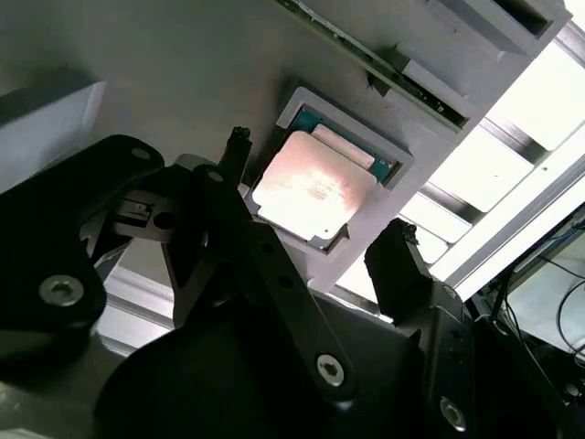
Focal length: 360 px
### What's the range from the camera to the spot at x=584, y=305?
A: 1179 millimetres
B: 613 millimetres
A: 1179 millimetres

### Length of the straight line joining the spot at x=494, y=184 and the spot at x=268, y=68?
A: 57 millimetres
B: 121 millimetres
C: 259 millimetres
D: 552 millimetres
B: 121 millimetres

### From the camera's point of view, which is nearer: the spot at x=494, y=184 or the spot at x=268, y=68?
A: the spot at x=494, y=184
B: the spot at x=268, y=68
B: the spot at x=268, y=68

